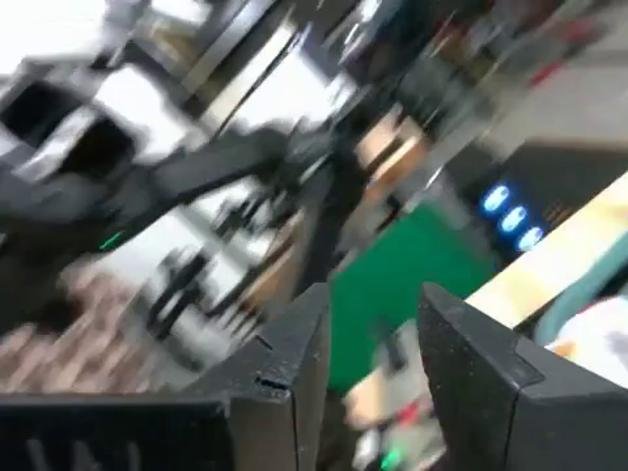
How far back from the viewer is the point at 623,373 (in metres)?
0.173

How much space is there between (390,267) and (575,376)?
1.221 meters

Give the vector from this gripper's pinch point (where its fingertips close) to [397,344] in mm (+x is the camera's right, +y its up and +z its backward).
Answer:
(67, -94, -326)

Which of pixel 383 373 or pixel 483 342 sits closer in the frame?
pixel 483 342

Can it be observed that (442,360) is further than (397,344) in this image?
No

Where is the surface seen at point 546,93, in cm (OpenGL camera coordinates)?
(157.0, 95.9, -276.5)

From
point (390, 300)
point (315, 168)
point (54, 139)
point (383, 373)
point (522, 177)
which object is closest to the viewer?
point (54, 139)

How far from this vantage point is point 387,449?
0.341 m

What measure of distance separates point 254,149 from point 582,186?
1689 mm

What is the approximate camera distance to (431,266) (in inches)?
48.66

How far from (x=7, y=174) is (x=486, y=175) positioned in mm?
1582

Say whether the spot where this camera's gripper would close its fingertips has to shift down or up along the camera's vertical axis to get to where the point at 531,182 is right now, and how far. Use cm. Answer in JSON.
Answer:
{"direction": "up", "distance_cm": 22.5}

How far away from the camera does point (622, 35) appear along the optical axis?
252.6 centimetres

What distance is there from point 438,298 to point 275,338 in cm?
3.8

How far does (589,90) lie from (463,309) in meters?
2.871

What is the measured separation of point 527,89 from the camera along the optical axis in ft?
9.919

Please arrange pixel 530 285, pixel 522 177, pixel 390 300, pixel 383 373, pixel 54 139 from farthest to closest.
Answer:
1. pixel 522 177
2. pixel 390 300
3. pixel 383 373
4. pixel 530 285
5. pixel 54 139

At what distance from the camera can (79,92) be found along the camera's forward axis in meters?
0.226

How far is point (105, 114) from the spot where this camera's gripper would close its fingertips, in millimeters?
196

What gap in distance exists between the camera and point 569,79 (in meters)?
2.632

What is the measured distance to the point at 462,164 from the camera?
1654mm

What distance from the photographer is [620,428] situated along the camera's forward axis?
38mm

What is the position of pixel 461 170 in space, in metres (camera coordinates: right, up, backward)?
(0.577, 0.254, -1.636)

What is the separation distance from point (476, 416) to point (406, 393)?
31.8 centimetres

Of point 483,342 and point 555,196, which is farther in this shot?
point 555,196

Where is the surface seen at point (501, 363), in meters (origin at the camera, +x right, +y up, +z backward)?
(0.029, -0.020, -0.064)

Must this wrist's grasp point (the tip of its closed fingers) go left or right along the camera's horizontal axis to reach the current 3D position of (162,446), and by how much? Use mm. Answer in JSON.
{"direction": "left", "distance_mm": 31}
